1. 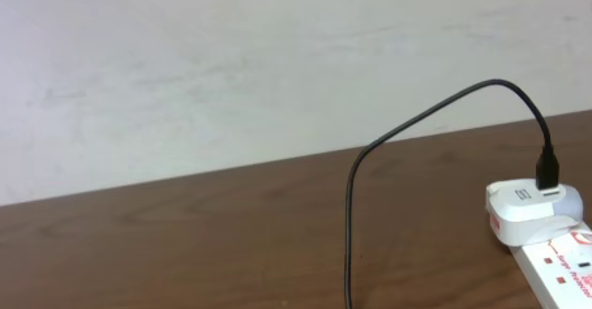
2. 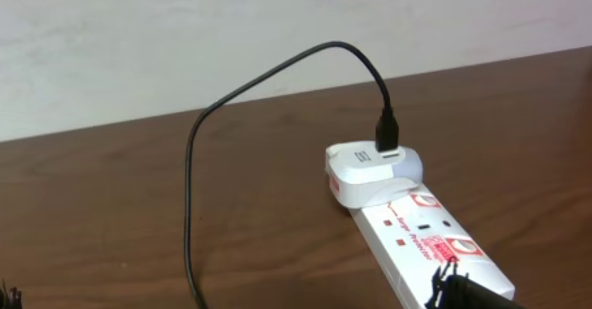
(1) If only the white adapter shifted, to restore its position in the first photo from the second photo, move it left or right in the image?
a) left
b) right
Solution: b
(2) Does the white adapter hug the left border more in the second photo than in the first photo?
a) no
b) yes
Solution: b
